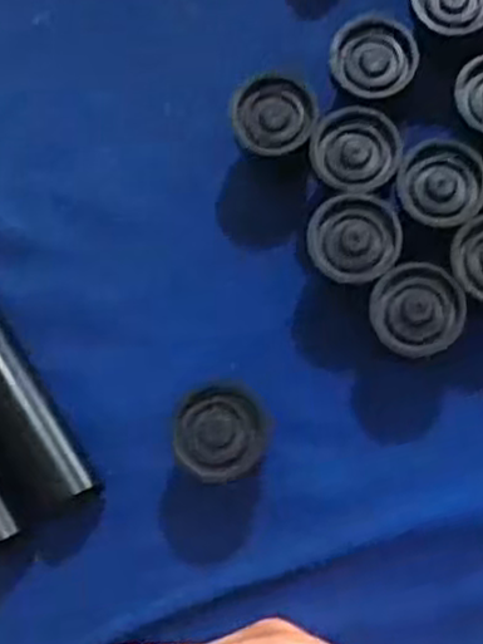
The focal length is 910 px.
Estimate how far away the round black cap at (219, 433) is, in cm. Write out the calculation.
Edge pixels: (219, 384), (219, 483)
Actual span ≈ 3.7 cm
Span in pixels = 483 − 384 = 99 px
Distance from the camera = focal length × actual span / span in pixels = 910 × 3.7 / 99 = 34.0 cm
